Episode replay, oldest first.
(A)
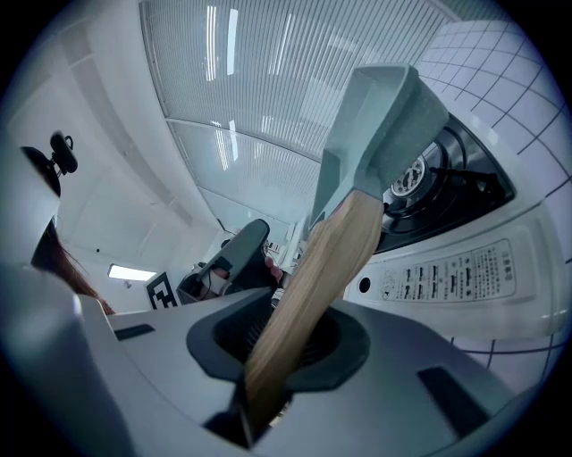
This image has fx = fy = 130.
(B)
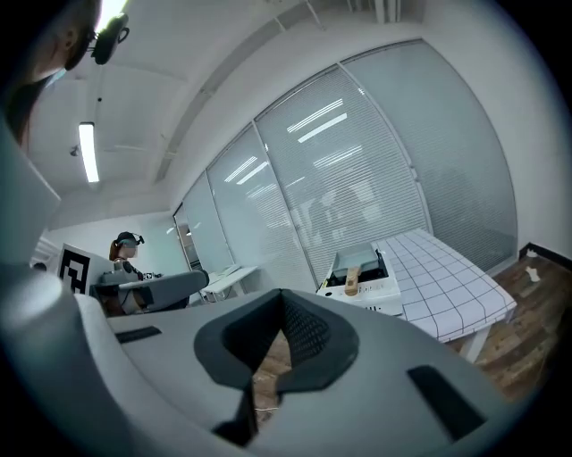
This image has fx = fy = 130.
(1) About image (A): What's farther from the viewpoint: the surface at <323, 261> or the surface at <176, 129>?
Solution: the surface at <176, 129>
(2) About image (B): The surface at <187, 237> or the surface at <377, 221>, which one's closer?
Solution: the surface at <377, 221>
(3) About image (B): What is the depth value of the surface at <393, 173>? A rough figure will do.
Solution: 77cm
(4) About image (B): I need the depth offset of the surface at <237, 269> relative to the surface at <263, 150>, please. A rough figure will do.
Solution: 42cm
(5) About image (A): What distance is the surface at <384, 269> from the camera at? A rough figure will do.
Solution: 14cm
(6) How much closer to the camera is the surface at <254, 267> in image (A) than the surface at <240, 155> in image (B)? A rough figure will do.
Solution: 127cm
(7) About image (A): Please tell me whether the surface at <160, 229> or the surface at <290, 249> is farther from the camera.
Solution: the surface at <160, 229>
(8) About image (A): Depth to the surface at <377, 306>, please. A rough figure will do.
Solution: 12cm
